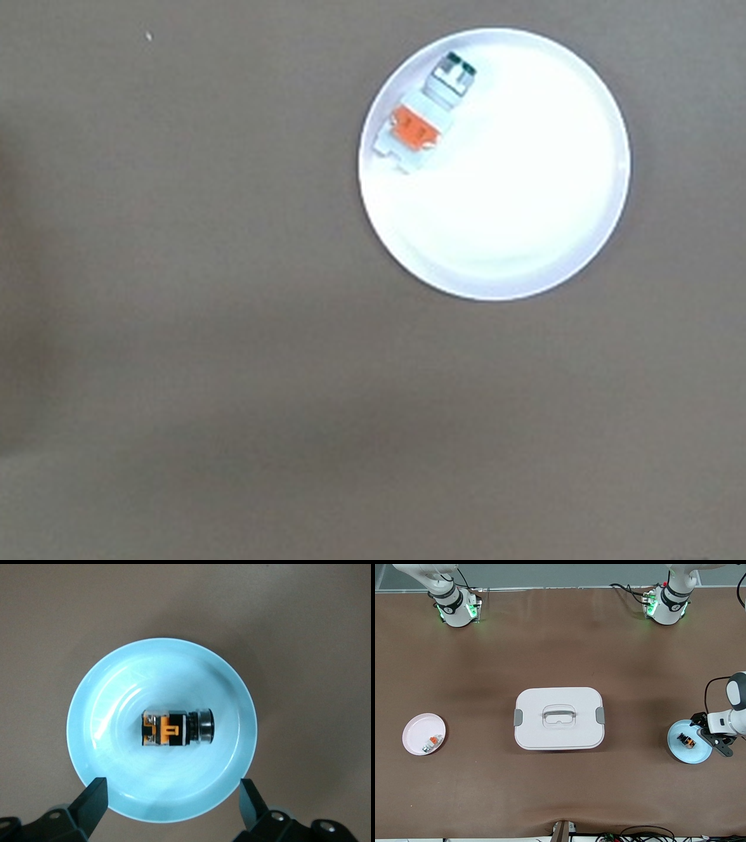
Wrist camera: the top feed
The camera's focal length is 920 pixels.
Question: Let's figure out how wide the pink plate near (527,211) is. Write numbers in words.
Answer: nineteen centimetres

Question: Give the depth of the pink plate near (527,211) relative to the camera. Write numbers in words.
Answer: sixty-four centimetres

